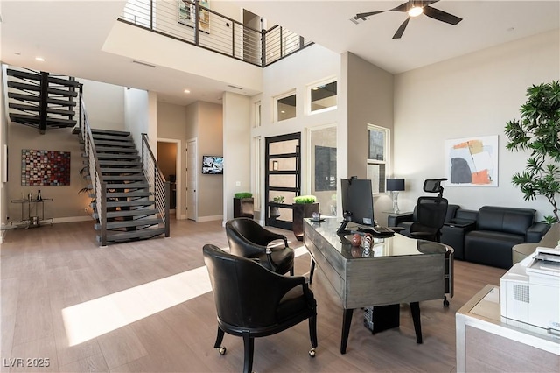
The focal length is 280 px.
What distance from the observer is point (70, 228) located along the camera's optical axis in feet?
24.4

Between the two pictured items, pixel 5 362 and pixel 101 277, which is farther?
pixel 101 277

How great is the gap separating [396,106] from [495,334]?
5.88 m

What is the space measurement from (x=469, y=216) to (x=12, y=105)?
1057cm

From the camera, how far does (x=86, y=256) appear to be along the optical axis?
478 cm

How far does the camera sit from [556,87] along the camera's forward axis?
3.63m

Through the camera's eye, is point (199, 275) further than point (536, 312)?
Yes

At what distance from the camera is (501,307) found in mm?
1331

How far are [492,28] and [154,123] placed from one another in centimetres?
760

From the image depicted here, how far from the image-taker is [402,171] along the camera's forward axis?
6312mm

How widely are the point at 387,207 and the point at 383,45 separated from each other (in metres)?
3.33

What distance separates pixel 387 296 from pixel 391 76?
18.6 feet

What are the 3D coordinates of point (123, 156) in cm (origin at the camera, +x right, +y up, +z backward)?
(-429, 83, -779)

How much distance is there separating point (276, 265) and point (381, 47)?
4344 millimetres

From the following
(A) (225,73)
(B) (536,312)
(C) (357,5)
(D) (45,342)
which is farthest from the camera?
(A) (225,73)

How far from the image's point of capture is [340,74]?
538cm

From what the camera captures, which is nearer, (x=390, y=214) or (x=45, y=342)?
(x=45, y=342)

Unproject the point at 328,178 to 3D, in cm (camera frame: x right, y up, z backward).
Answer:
(112, 19, -653)

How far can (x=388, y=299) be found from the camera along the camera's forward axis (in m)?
2.02

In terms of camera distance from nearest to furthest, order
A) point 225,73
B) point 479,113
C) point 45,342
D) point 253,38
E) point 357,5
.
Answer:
point 45,342
point 357,5
point 479,113
point 225,73
point 253,38

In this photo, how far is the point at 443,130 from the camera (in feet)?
18.6

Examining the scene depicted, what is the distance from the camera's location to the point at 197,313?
9.47 feet

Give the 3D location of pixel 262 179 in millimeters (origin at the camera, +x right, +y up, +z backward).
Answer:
(-501, 183, -7926)
